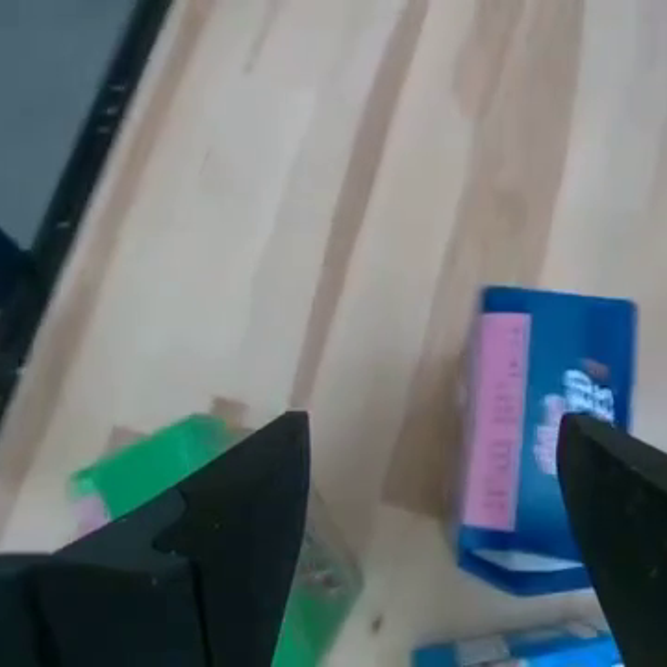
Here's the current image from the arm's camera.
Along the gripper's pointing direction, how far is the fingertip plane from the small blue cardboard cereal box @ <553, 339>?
approximately 0.05 metres
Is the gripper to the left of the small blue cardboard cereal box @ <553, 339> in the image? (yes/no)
yes
